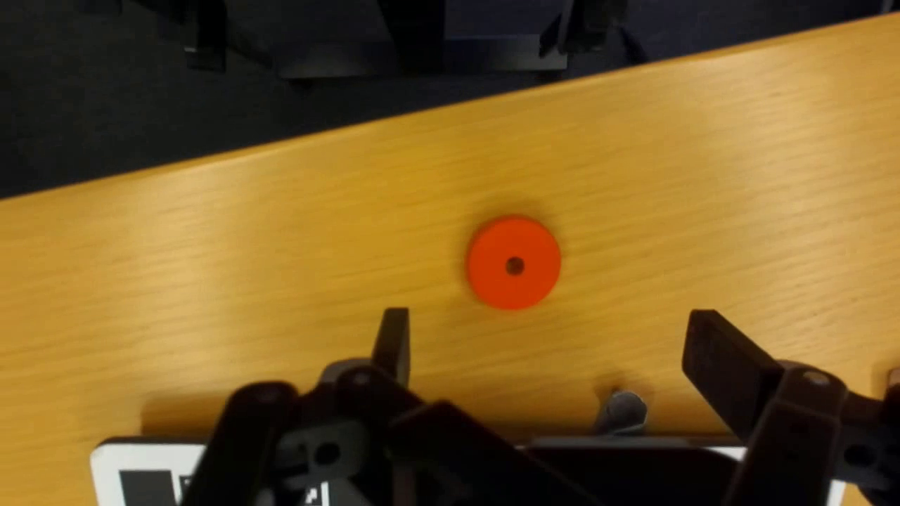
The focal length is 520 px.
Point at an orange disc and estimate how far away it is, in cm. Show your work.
Pixel: (514, 248)
Endpoints: (467, 262), (560, 262)
Size in the image = 560 - 467 = 93 px
Real size ~ 3.6 cm
Depth = focal length * real size / size in the image = 520 * 3.6 / 93 = 20.1 cm
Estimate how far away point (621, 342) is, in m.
0.216
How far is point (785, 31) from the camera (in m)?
1.116
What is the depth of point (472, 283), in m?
0.200
